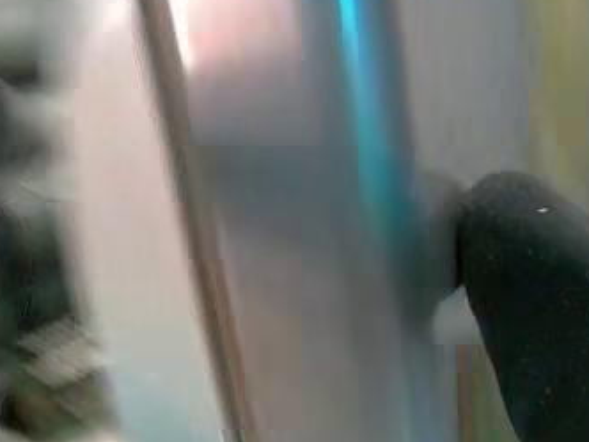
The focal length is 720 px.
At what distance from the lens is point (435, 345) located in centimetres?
10.2

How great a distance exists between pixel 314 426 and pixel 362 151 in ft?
0.14

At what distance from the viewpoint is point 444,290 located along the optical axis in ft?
0.34

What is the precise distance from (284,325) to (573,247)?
0.126 feet

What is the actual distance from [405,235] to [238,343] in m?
0.03

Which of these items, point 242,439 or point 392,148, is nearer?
point 392,148

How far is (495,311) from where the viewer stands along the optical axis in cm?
9.5

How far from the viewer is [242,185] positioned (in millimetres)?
95

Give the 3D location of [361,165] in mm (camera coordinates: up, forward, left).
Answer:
(7, 87, -8)

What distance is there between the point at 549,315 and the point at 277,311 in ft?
0.11

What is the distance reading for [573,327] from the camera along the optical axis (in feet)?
0.26

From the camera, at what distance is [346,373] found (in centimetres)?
9.8

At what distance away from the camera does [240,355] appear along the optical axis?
10.8cm

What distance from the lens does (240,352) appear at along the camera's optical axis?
0.11m

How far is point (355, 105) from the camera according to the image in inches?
3.36

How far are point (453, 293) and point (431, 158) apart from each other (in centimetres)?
1.9

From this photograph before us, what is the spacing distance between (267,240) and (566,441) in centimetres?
4.1

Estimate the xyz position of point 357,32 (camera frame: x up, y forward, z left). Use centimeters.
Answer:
(2.2, 8.4, -0.7)

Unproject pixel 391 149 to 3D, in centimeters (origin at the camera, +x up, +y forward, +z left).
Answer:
(0.8, 8.6, -1.1)
